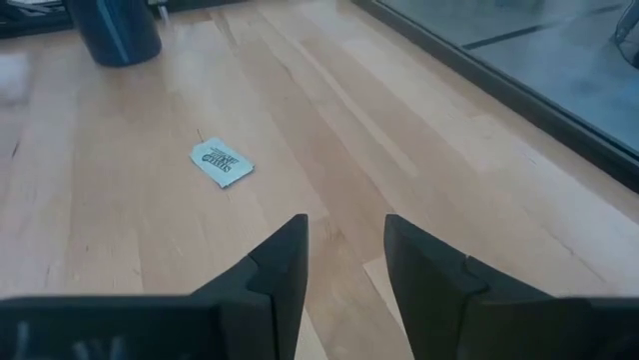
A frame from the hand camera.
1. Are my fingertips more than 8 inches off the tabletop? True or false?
false
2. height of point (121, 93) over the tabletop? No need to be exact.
0 inches
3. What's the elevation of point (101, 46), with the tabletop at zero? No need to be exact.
1 inch
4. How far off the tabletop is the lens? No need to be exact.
8 inches
